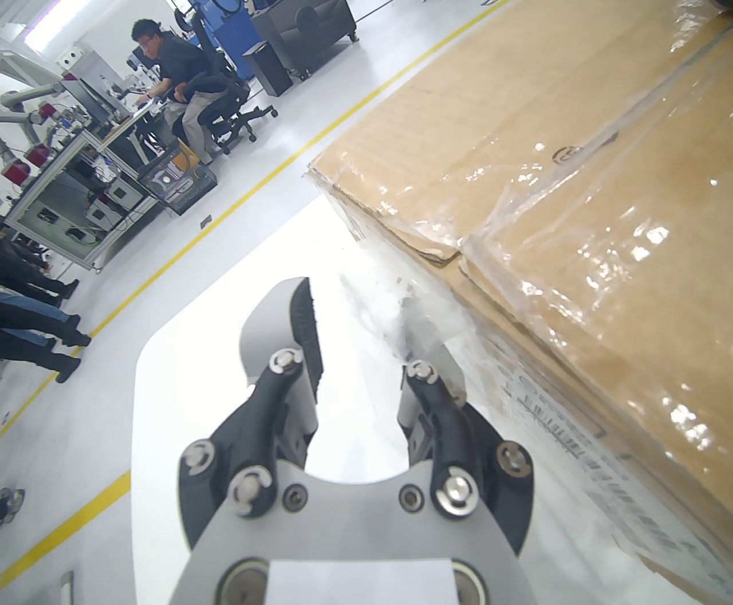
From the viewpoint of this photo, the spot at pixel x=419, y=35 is 2.396 m away.
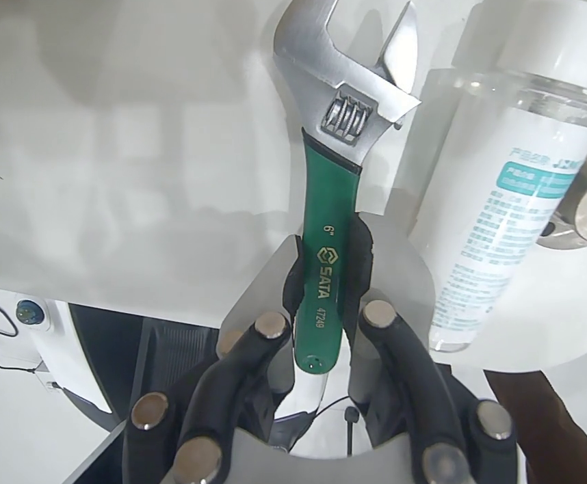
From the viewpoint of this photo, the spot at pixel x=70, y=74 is 0.119 m away.
